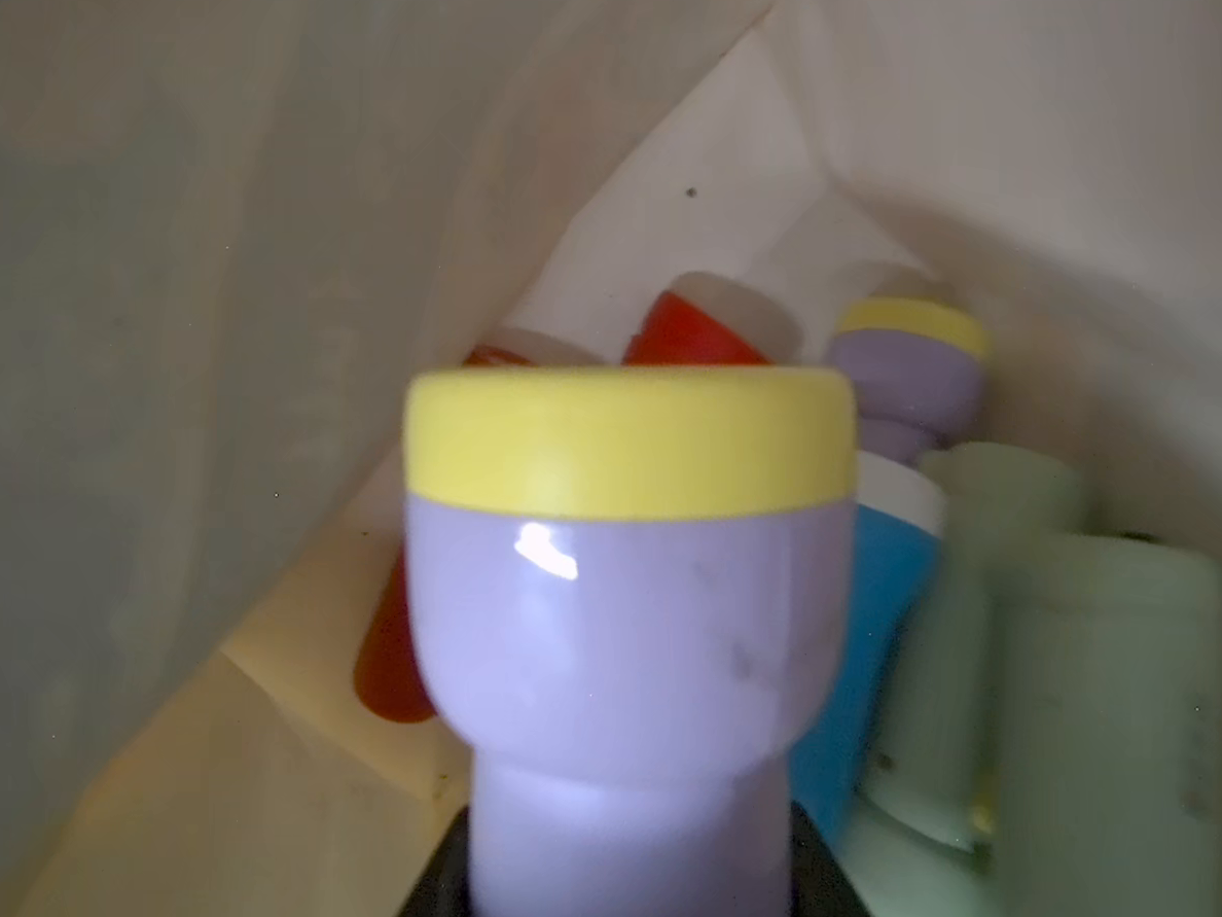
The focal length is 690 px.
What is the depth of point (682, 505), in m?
0.061
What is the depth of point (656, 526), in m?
0.061
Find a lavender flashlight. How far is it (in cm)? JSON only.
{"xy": [625, 607], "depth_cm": 6.2}
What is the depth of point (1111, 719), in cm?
12.6
